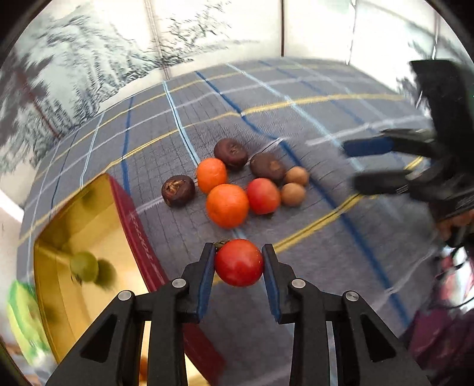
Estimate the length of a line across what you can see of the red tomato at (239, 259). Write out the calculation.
True size ~ 3.1 cm
Opposite edges: (239, 238), (239, 287)
Apparent size = 287 - 238 = 49 px
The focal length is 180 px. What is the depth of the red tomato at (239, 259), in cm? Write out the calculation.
Depth = focal length * true size / apparent size = 180 * 3.1 / 49 = 11.4 cm
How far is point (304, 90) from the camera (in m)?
0.33
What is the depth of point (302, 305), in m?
0.06
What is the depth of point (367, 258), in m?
0.14
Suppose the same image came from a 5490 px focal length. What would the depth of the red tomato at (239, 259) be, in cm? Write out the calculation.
Depth = focal length * true size / apparent size = 5490 * 3.1 / 49 = 347.3 cm
